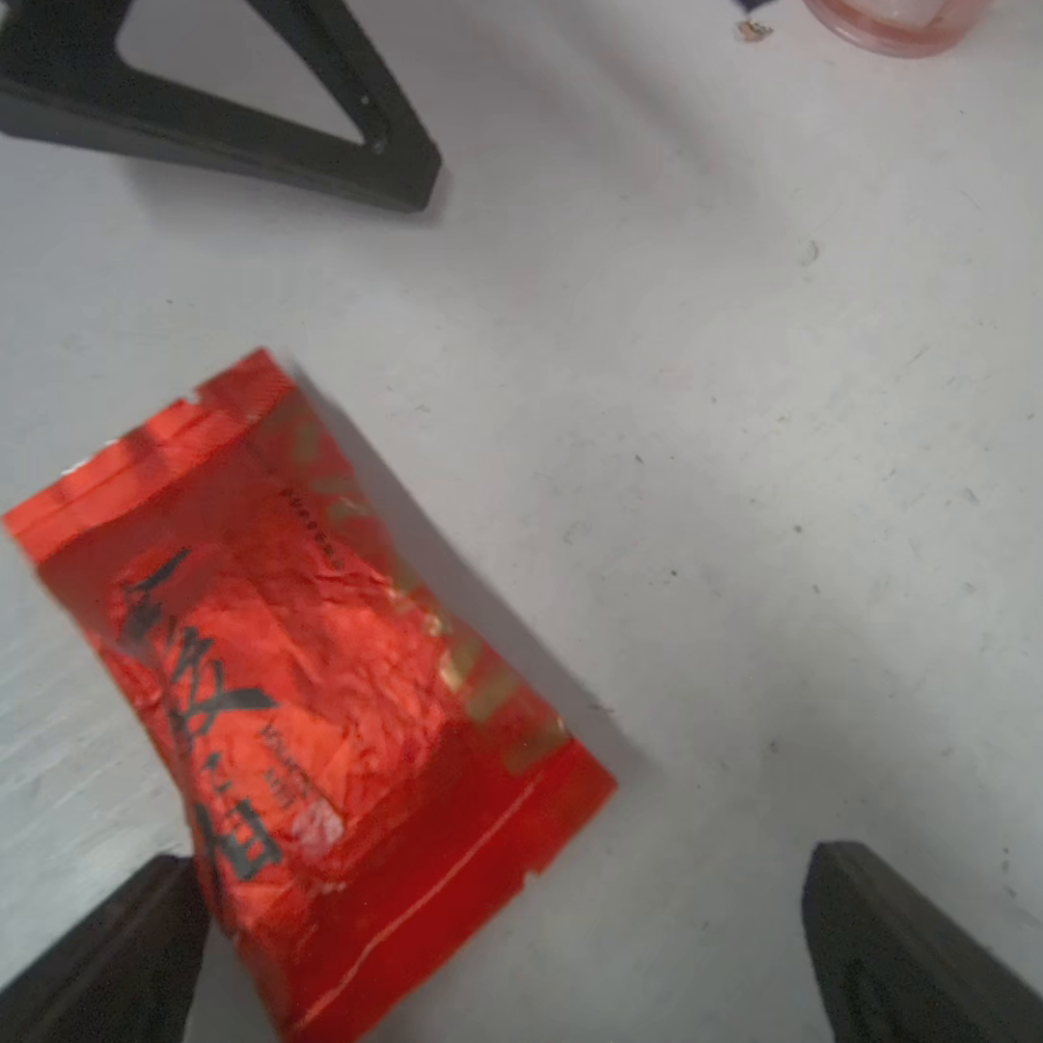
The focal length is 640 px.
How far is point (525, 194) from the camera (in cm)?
16.0
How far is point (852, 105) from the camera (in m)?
0.180
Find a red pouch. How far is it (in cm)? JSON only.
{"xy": [380, 775], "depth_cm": 9.4}
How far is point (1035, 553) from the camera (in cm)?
13.7
